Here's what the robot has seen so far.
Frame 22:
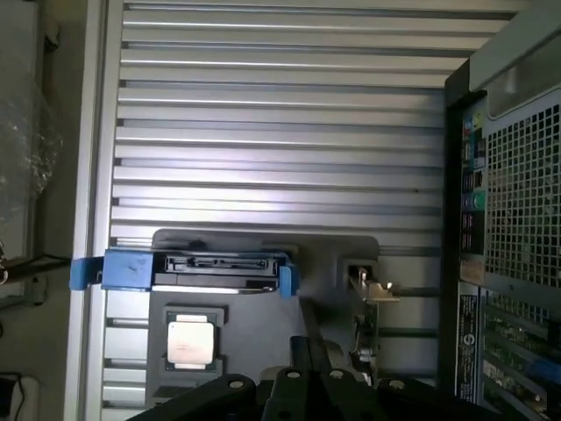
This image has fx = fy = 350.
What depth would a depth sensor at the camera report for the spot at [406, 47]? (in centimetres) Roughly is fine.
34 centimetres
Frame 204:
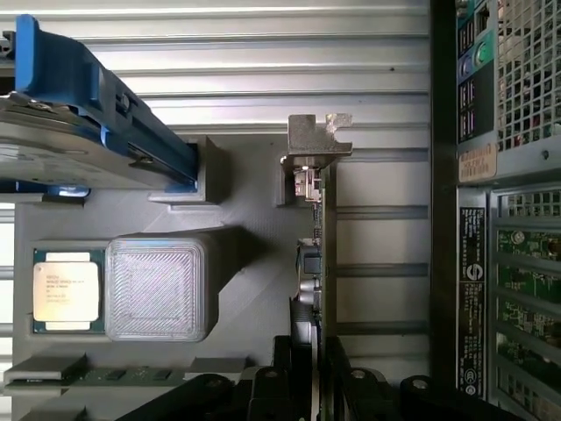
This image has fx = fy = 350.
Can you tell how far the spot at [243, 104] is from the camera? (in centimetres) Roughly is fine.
24 centimetres
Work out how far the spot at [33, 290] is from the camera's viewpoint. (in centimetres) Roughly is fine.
21 centimetres
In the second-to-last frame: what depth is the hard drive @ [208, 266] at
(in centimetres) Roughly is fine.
18 centimetres
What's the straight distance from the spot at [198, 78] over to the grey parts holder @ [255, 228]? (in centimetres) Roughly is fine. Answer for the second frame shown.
11 centimetres
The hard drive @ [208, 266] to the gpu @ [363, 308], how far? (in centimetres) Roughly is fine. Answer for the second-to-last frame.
17 centimetres
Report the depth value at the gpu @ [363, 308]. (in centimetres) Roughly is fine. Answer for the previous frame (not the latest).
30 centimetres
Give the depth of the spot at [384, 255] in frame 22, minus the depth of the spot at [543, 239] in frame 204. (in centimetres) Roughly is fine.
13 centimetres
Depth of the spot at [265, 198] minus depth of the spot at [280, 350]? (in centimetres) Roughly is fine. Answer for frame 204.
10 centimetres
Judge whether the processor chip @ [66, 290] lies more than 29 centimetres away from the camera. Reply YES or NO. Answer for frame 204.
NO
